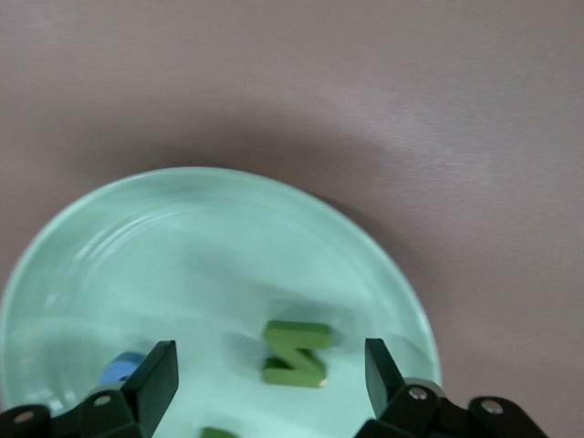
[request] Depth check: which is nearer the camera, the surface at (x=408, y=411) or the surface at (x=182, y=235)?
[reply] surface at (x=408, y=411)
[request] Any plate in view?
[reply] yes
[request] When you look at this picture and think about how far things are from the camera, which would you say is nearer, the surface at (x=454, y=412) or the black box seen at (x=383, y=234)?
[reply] no black box in view
